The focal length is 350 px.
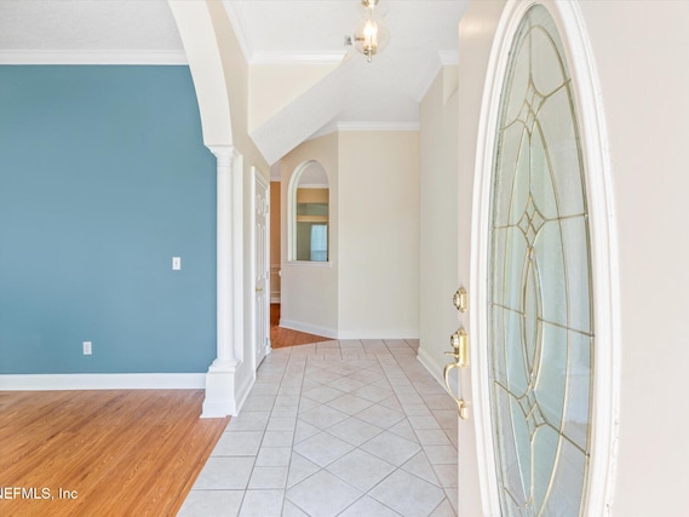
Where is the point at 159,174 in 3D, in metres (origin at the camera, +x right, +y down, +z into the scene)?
(-1.63, -0.73, 3.02)

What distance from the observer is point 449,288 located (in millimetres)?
3131

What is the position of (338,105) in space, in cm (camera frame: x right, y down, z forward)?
(-8, -175, 403)

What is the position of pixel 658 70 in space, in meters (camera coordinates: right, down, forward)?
(0.38, -0.23, 0.44)

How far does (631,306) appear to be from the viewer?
497 millimetres

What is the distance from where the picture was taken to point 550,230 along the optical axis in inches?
28.5

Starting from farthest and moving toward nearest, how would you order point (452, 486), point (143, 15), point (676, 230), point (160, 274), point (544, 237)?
1. point (160, 274)
2. point (143, 15)
3. point (452, 486)
4. point (544, 237)
5. point (676, 230)

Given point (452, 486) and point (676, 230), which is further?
point (452, 486)

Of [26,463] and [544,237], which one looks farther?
[26,463]

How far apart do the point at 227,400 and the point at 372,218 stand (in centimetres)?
306

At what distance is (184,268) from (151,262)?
0.29 m

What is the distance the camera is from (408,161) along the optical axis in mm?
4854

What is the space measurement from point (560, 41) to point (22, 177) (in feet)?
12.8

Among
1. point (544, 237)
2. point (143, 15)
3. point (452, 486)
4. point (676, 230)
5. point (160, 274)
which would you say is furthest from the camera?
point (160, 274)

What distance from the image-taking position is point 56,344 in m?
2.95

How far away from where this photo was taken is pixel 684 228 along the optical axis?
1.37ft

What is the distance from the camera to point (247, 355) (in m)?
3.04

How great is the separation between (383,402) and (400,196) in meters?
2.89

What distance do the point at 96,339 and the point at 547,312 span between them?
3472 mm

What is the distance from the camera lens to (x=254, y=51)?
2999 millimetres

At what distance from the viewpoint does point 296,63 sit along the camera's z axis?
121 inches

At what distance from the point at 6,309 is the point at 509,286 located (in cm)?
390

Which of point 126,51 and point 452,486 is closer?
point 452,486
